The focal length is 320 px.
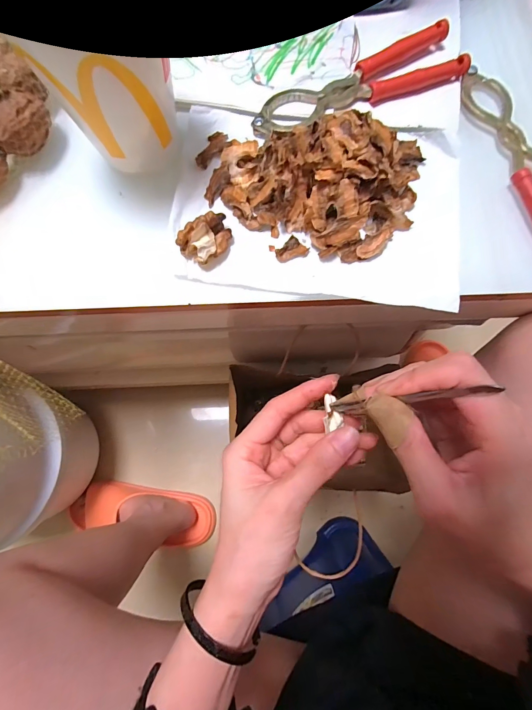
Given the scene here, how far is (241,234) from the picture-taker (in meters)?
0.215

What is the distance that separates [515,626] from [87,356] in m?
0.609

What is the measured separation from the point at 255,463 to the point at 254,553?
47 mm

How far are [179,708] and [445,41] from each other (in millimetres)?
474

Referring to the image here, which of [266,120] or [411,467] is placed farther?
[266,120]

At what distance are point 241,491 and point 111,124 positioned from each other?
0.221m

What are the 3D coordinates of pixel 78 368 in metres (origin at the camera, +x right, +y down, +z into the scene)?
(-0.313, 0.023, 0.540)

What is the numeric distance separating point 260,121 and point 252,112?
0.017 m

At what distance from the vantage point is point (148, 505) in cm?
52.8

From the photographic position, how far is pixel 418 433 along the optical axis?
0.159m

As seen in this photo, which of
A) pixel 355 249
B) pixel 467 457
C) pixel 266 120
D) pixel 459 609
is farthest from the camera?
pixel 459 609

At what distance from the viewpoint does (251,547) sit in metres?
0.173

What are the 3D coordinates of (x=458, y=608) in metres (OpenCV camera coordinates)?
(0.165, 0.217, 0.278)

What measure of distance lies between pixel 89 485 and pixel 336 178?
64.6 centimetres

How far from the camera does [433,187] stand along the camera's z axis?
22.2cm

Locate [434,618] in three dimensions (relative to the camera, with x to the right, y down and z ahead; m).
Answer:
(0.152, 0.237, 0.292)

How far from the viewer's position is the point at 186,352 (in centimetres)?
59.0

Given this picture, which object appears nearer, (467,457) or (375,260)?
(467,457)

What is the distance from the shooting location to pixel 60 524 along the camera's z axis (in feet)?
1.957

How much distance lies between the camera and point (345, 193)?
0.654 ft

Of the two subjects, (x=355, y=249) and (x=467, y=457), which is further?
(x=355, y=249)

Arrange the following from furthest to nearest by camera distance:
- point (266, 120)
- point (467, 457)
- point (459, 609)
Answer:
point (459, 609)
point (266, 120)
point (467, 457)

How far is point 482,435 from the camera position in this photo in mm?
146
